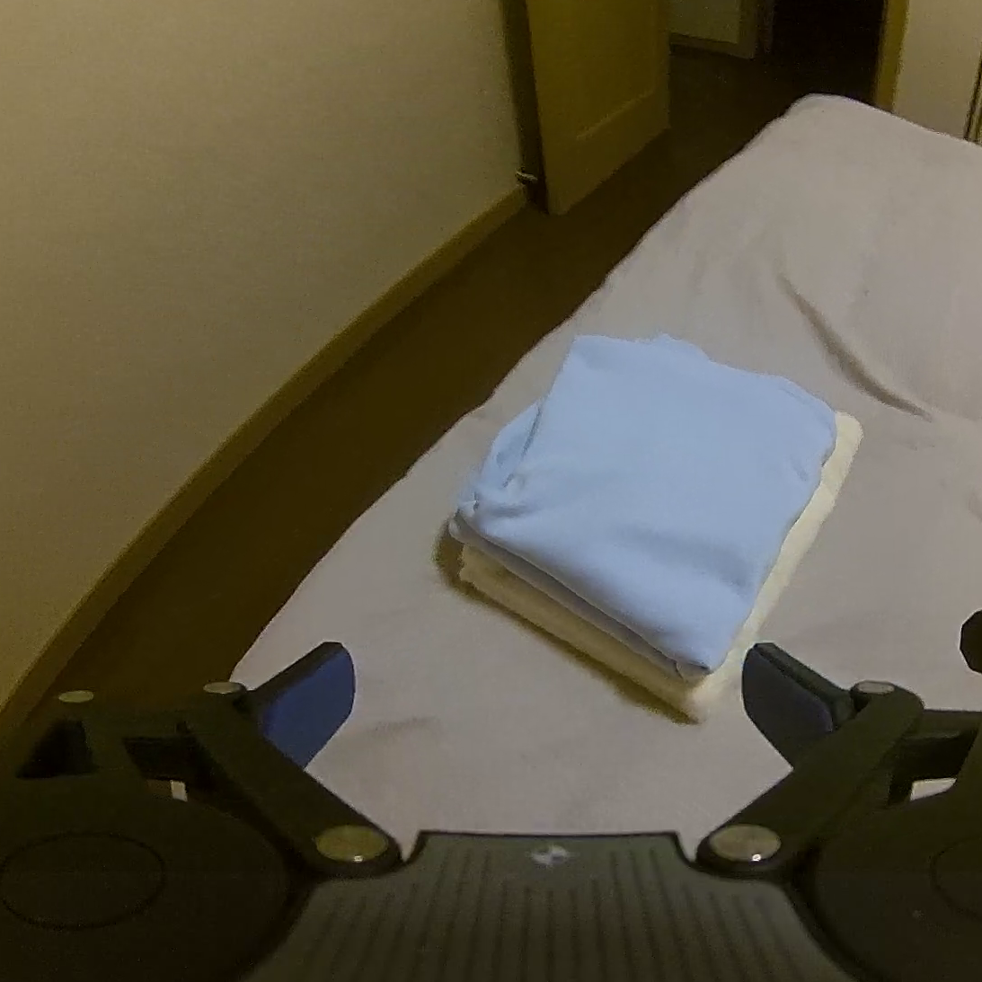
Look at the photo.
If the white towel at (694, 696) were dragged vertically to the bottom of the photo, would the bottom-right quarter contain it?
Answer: yes
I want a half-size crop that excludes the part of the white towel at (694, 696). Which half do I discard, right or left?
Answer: right
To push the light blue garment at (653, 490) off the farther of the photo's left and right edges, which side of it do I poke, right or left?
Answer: right
